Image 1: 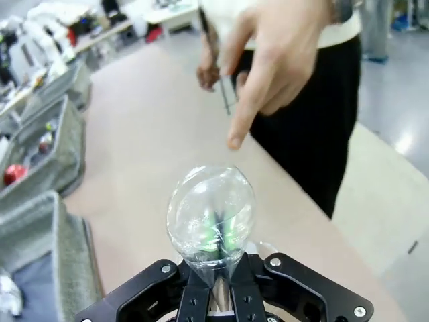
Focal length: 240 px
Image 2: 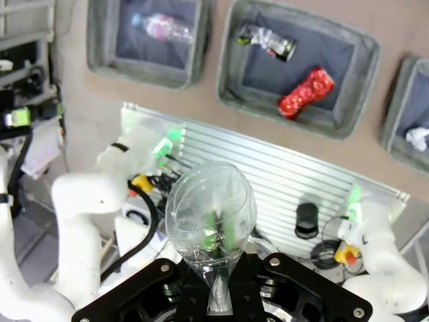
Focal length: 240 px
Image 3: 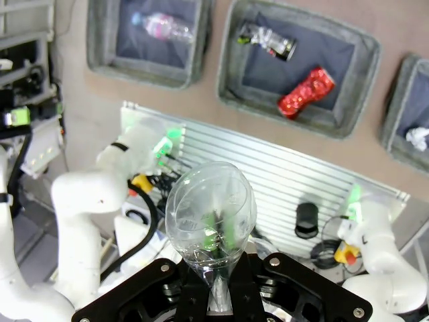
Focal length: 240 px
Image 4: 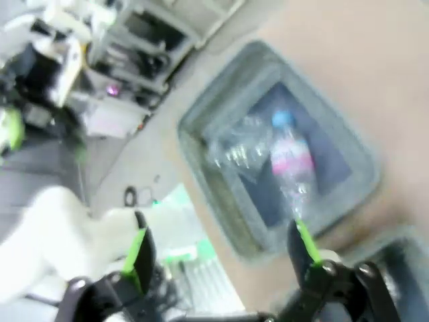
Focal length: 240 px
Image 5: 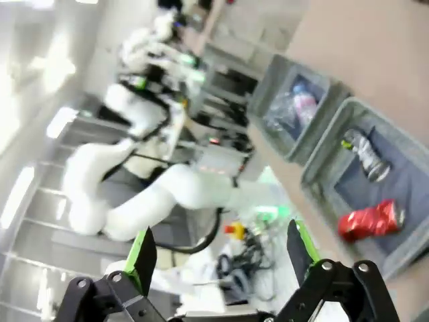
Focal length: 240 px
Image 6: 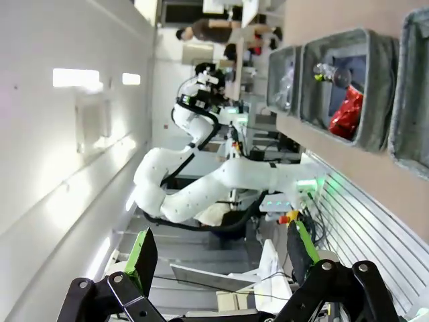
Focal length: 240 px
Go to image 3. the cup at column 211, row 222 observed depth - 0.102 metres
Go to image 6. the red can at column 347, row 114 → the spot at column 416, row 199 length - 0.225 metres
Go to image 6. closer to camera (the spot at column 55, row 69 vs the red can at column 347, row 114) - the red can at column 347, row 114
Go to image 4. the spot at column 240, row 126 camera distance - 0.436 metres
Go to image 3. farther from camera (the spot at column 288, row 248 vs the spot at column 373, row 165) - the spot at column 288, row 248
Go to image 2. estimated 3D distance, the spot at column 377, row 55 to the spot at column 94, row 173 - 0.658 metres
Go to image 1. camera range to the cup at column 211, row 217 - 0.109 metres
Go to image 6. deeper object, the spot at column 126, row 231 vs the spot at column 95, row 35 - the spot at column 126, row 231
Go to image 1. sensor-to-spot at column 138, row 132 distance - 0.458 metres
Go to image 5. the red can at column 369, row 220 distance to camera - 0.347 metres
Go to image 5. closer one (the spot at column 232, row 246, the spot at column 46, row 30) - the spot at column 232, row 246
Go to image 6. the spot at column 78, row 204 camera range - 2.567 metres
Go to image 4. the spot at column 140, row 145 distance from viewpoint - 2.263 metres
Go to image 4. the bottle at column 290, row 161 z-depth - 0.314 metres
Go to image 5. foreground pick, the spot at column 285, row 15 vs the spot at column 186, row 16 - the spot at column 186, row 16
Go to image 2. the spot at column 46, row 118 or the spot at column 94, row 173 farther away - the spot at column 46, row 118
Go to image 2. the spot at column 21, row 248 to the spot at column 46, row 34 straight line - 3.307 metres
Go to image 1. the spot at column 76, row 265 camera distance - 0.234 metres
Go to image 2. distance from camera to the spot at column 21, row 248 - 2.915 metres
